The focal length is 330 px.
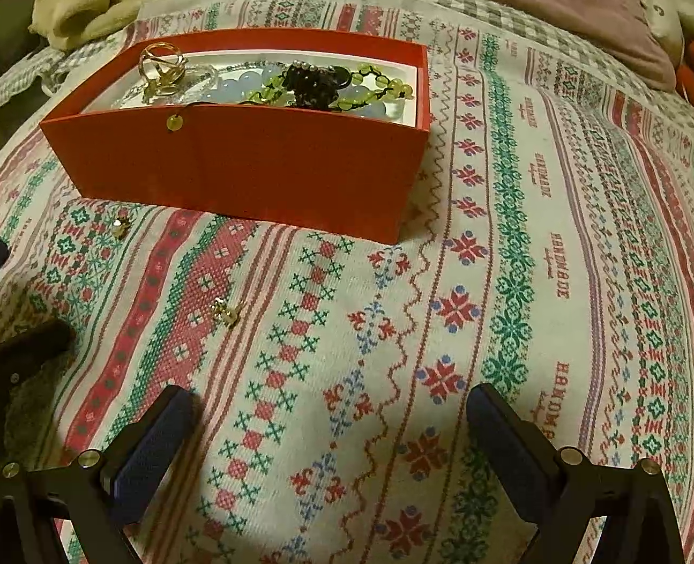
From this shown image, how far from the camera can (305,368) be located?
106 mm

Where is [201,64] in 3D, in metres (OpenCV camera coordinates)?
(-0.082, -0.127, 0.147)

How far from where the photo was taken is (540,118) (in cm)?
19.6

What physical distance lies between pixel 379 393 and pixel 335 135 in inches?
3.28

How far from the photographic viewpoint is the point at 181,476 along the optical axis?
0.085 metres

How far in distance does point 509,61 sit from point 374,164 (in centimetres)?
28.1

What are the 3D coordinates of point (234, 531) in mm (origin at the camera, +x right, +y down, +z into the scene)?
(-35, 79, 78)

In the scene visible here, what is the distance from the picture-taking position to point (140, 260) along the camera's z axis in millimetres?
119

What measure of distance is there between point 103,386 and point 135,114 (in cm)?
10.3

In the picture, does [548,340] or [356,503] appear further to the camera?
[548,340]

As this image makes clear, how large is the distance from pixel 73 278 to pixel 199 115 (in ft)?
0.319

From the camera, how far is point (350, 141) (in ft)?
0.316

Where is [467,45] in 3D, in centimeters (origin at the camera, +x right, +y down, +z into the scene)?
(12.2, -23.4, 25.1)

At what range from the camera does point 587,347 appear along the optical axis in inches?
4.41

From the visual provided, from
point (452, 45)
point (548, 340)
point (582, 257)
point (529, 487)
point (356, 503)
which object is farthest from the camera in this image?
point (452, 45)

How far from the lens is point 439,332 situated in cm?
11.5

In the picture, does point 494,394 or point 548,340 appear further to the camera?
point 548,340

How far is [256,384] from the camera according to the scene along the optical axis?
0.103 meters

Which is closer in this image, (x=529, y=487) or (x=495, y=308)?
(x=529, y=487)

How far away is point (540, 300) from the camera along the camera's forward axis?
0.123m

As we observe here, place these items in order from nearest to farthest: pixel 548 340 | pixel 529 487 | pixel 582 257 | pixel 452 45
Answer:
1. pixel 529 487
2. pixel 548 340
3. pixel 582 257
4. pixel 452 45

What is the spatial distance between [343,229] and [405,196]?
0.102 ft

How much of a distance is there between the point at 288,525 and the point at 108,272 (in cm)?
12.3
